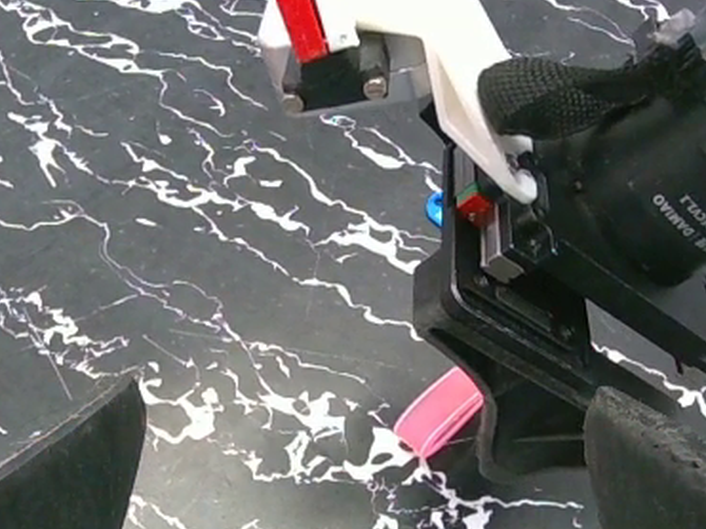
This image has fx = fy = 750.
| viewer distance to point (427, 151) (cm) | 43.2 |
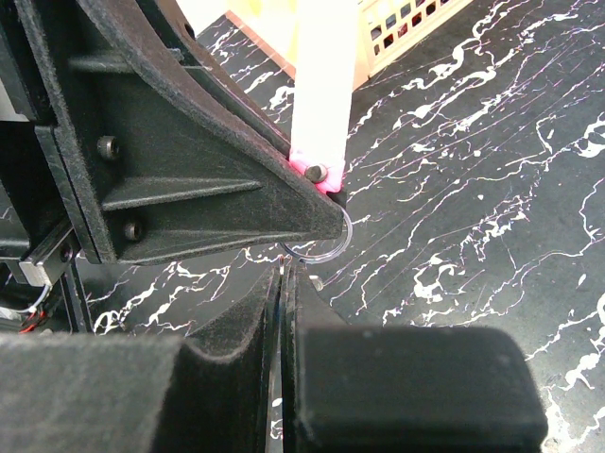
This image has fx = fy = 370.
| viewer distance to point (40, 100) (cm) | 8.9 |
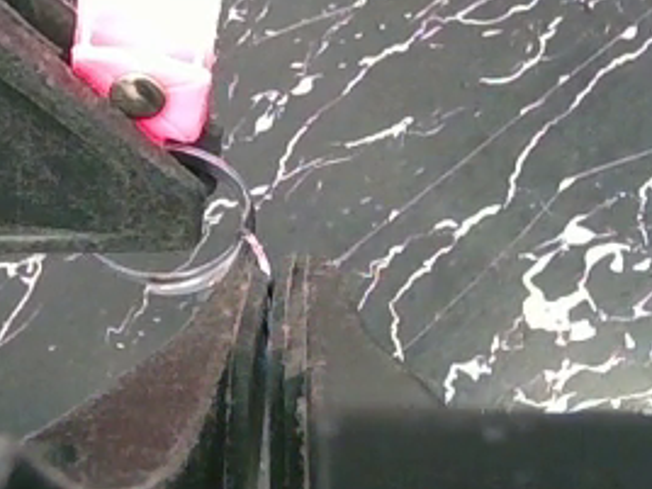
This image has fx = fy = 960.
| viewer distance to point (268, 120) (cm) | 38.5 |
